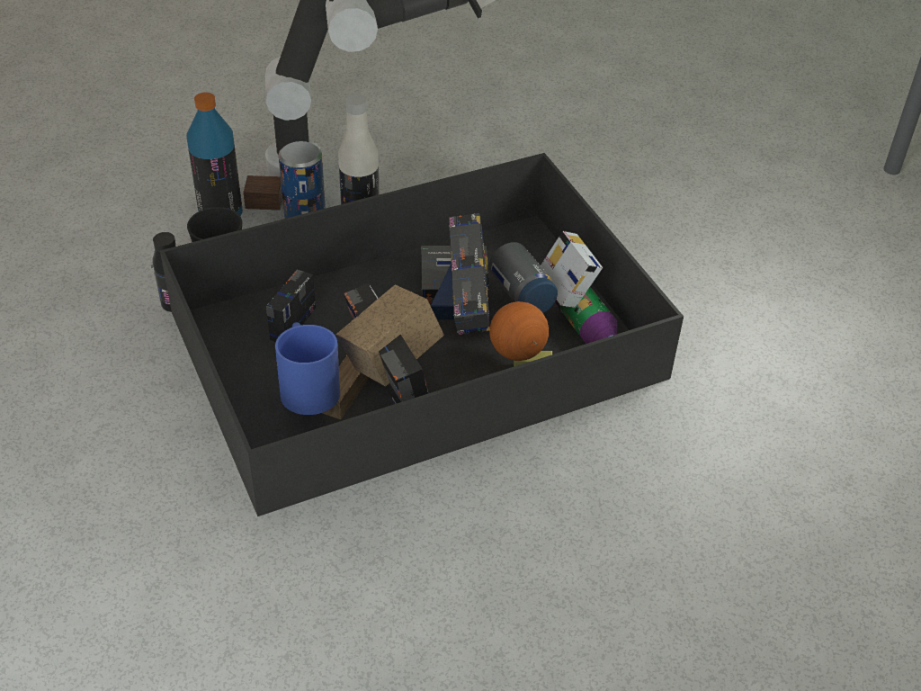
Given the box seen at 469,274 and the block seen at 263,192, return the one farther from the camera. Format: JSON

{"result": "block"}

Which is nearer in depth, the spot at pixel 332,442 or the spot at pixel 603,138? Format: JSON

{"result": "spot at pixel 332,442"}

Which lies at a shorter distance from the camera: the spot at pixel 566,226 or the spot at pixel 848,500? Format: JSON

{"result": "spot at pixel 848,500"}

the spot at pixel 388,160 or the spot at pixel 552,402 nearer to camera
Format: JSON

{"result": "spot at pixel 552,402"}

Camera distance of the jar seen at 523,276? Answer in cm. Format: JSON

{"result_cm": 168}

